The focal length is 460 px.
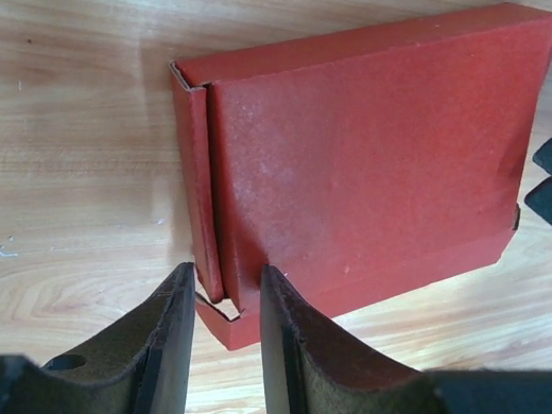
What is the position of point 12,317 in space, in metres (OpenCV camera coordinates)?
(-0.095, 0.040, 0.155)

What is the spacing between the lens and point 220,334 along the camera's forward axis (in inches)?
6.42

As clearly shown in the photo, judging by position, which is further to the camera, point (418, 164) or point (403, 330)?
point (403, 330)

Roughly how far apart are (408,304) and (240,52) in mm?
191

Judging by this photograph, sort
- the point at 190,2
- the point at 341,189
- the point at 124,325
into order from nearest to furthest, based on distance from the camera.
1. the point at 124,325
2. the point at 190,2
3. the point at 341,189

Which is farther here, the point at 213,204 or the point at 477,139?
the point at 477,139

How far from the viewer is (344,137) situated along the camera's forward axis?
0.457ft

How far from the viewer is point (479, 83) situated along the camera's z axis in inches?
6.03

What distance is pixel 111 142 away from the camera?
13.8cm

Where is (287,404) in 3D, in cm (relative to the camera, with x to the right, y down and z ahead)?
(0.2, 3.2, 7.4)

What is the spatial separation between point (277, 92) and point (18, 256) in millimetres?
100

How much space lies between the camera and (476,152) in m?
0.17

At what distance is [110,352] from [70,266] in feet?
0.30

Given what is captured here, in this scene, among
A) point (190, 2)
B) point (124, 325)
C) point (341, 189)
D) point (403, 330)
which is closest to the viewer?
point (124, 325)

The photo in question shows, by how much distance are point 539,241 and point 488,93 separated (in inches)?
7.16

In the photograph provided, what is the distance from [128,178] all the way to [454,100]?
0.353 ft

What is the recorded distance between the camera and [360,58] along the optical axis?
13.0 cm

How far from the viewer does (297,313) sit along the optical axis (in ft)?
0.33

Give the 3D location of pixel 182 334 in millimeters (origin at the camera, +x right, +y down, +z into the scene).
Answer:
(-20, 28, 97)

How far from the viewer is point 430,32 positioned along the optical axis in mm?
146

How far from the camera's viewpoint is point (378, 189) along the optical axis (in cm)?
15.4

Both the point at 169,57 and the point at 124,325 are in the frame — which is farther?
the point at 169,57

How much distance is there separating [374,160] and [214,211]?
5.3cm
